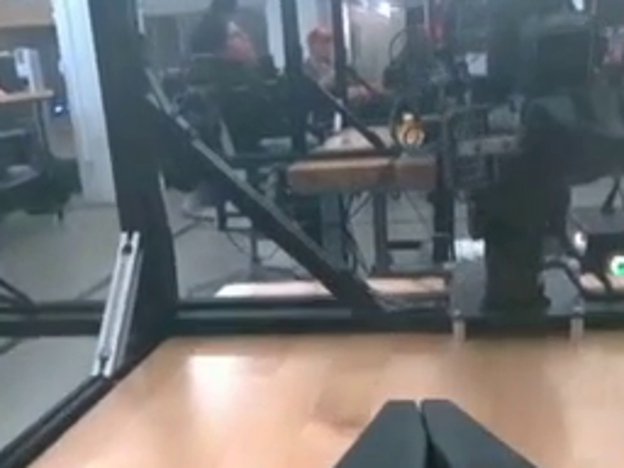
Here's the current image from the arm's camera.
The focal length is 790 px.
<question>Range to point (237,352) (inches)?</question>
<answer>Looks like 29.0 in.</answer>
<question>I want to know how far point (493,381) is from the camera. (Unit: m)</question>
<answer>Point (493,381) sits about 0.615 m away.</answer>
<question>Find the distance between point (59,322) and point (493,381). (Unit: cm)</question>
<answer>Best guess: 45.7 cm.</answer>
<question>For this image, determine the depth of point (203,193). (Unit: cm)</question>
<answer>That's 76.8 cm.</answer>
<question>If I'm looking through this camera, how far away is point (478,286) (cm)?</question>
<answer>The camera is 76.1 cm from point (478,286).</answer>
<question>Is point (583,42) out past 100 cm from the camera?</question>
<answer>nope</answer>
